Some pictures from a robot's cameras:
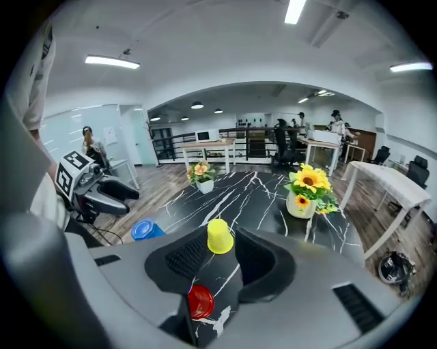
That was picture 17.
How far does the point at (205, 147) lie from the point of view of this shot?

Estimated at 1.93 m.

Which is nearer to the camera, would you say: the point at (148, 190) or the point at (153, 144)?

The point at (148, 190) is in front.

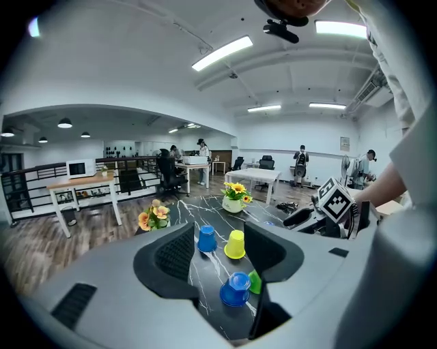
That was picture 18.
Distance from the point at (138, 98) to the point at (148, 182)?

approx 2.34 m

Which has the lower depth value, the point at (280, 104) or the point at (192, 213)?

Closer: the point at (192, 213)

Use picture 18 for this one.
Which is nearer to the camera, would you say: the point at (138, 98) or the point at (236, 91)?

The point at (138, 98) sits closer.

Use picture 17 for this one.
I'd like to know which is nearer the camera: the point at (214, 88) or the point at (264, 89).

The closer one is the point at (214, 88).

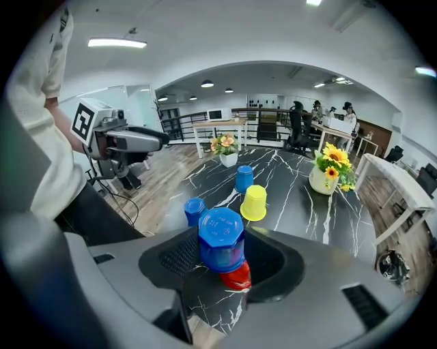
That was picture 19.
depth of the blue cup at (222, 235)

Maybe 0.10 m.

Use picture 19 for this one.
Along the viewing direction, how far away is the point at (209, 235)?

The camera is 0.10 m from the point at (209, 235).

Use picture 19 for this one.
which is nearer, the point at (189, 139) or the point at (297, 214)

Closer: the point at (297, 214)

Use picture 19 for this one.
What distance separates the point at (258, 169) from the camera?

0.46 m, roughly.

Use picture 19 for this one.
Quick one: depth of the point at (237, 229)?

Depth: 0.11 m.

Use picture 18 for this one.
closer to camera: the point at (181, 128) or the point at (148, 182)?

The point at (148, 182) is nearer the lens.

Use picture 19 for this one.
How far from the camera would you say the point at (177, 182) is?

1.73 m, roughly.

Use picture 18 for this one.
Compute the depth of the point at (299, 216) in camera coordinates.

Somewhere near 0.27 m.

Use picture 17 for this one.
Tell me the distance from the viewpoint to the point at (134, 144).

Roughly 3.41 m from the viewpoint.

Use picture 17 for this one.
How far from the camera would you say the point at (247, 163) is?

Approximately 2.98 m.

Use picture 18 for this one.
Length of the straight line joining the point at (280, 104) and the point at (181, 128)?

Best guess: 5.27 m.

